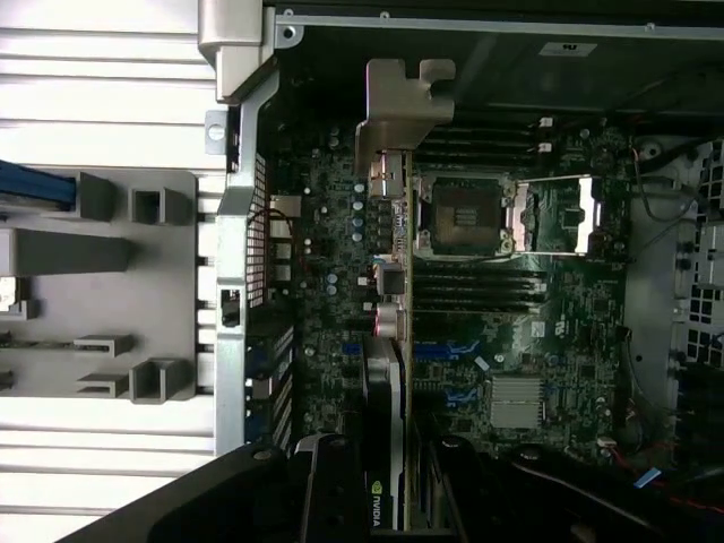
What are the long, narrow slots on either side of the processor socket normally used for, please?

Holding memory (RAM) modules.

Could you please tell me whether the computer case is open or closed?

The computer case is open, with its motherboard exposed.

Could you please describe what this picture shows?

A gripper holds an NVIDIA graphics card above the green motherboard of an open computer case, with a grey plastic fixture on a ridged white surface to the left.

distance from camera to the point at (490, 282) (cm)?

38.3 cm.

